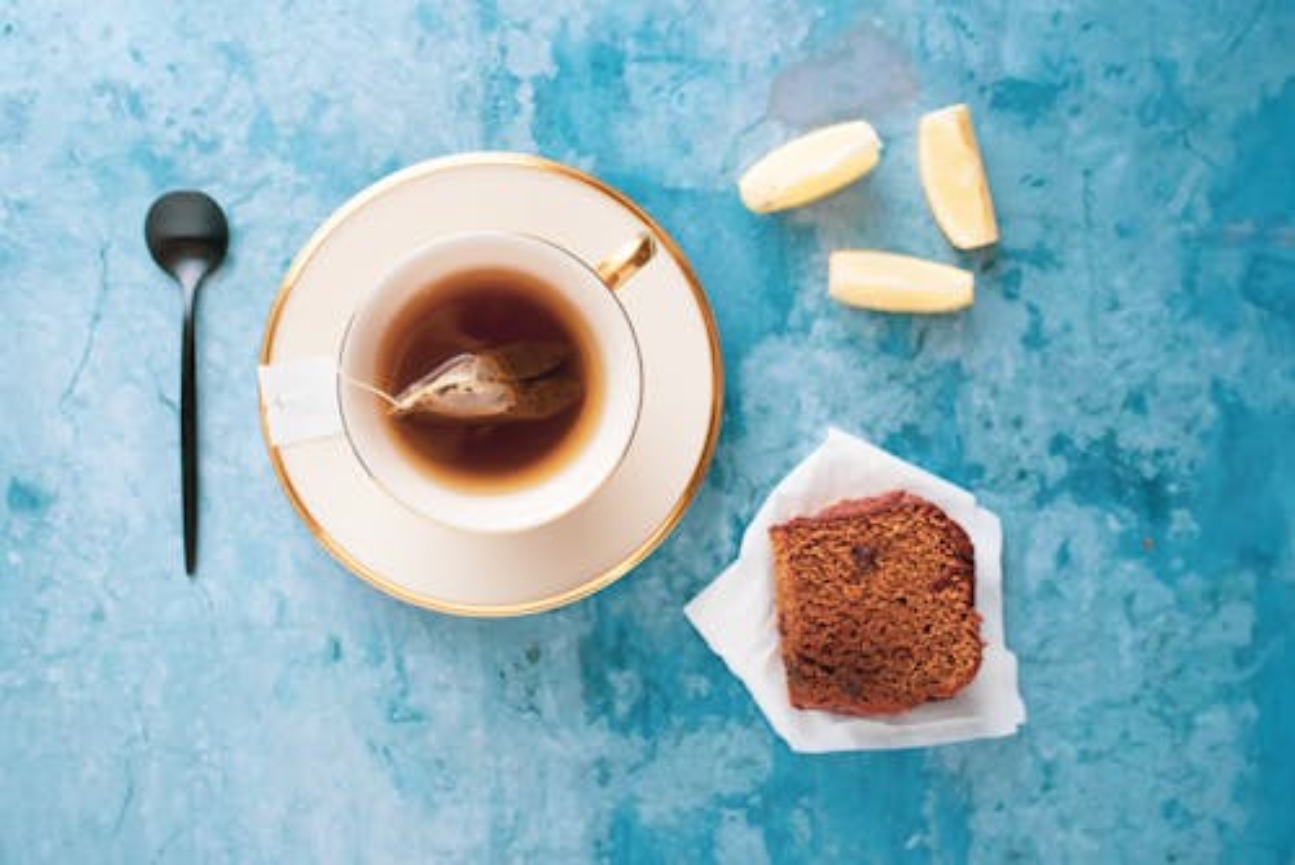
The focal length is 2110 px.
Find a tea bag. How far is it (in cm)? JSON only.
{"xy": [495, 384], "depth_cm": 68.0}
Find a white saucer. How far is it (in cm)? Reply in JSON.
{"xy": [651, 449], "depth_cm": 72.8}
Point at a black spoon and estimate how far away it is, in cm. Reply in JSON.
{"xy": [187, 262], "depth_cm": 74.1}
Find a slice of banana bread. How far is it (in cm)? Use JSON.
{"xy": [876, 604], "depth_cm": 74.3}
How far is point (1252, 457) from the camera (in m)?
0.76
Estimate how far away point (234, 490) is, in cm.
74.9
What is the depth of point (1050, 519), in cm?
76.0
